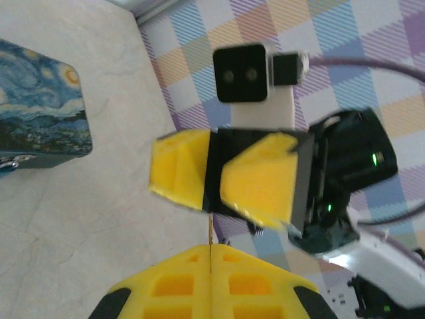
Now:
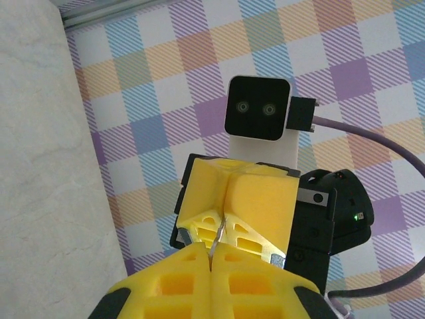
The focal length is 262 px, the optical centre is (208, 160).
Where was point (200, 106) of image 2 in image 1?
hidden
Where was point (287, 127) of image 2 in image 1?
moved
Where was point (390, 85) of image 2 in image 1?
out of view
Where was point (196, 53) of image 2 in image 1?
[255, 28]
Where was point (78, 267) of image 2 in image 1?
[179, 224]
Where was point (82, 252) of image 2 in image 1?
[180, 213]
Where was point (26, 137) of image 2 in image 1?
[132, 136]
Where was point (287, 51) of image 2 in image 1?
[351, 9]
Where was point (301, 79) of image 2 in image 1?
[368, 38]
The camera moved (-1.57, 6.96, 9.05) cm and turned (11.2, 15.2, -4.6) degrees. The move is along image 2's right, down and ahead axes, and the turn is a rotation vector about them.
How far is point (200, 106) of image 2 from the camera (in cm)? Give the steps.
In image 1: hidden, so can't triangulate
Depth by eye: about 67.5 cm
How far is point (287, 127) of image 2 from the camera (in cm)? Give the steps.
In image 1: it moved, so can't triangulate
Depth by eye: about 17.8 cm
